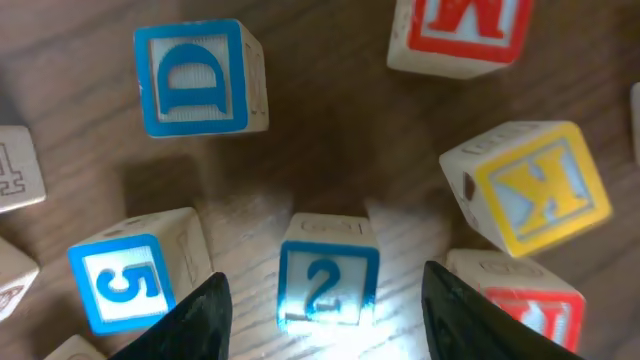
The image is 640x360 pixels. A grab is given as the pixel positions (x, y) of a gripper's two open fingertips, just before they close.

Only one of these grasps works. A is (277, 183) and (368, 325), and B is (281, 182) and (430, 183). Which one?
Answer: A

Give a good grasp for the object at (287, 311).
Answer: [[255, 256], [398, 264]]

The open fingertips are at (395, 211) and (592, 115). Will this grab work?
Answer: Yes

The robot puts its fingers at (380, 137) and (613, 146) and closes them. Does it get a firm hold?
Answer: Yes

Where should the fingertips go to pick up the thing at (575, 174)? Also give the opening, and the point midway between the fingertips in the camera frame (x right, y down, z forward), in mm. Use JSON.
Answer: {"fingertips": [[401, 208], [597, 150]], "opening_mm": 68, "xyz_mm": [62, 1, 111]}

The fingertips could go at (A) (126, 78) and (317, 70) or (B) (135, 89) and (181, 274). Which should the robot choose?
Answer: A

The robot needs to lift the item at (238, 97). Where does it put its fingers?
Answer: [[110, 104], [335, 68]]

